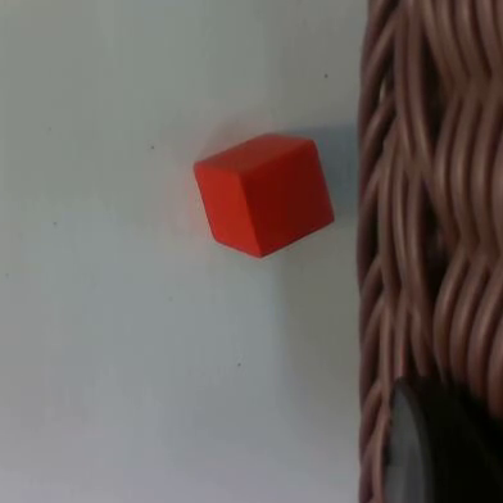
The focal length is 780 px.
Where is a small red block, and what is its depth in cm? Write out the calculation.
Position in the image: (264, 198)
Edges: (207, 212), (324, 178)
Apparent size = sqrt((324 - 207)**2 + (212 - 178)**2) = 122 px
Physical size ~ 3.9 cm
Distance = focal length * physical size / apparent size = 780 * 3.9 / 122 = 24.9 cm
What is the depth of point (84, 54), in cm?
23.6
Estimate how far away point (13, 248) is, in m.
0.235
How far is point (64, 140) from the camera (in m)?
0.237
